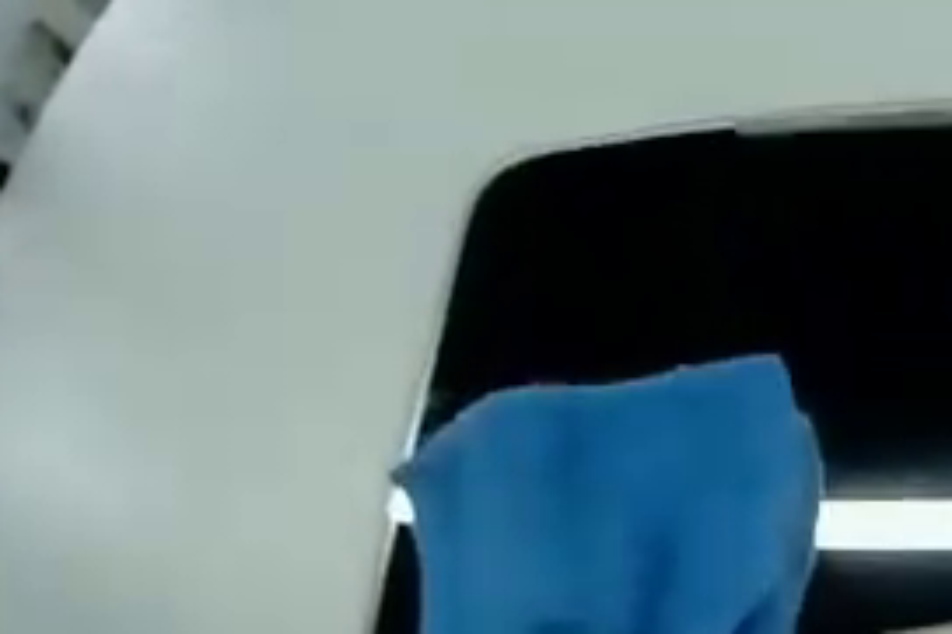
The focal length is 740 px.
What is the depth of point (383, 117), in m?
0.255
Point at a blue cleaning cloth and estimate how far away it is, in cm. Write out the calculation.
Pixel: (617, 537)
Endpoints: (421, 583), (803, 583)
Size in pixels = 803 − 421 = 382 px
Actual size ≈ 6.3 cm
Depth = focal length × actual size / size in pixels = 740 × 6.3 / 382 = 12.2 cm
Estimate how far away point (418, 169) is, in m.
0.232
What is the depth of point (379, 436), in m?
0.195
